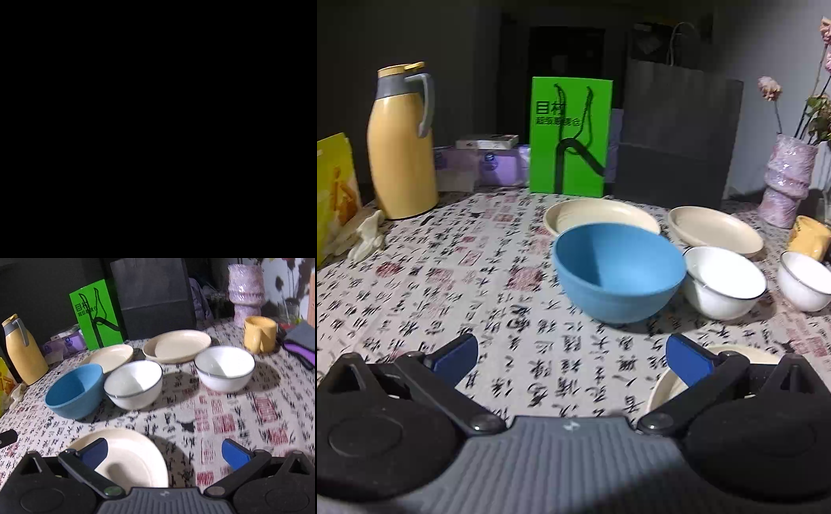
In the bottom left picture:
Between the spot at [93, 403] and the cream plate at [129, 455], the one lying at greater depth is the spot at [93, 403].
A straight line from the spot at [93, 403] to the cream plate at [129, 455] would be 139 mm long.
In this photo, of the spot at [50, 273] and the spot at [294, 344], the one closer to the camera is the spot at [294, 344].
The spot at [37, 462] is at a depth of 65 mm.
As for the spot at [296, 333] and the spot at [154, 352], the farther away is the spot at [154, 352].
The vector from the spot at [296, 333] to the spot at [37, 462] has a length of 565 mm.
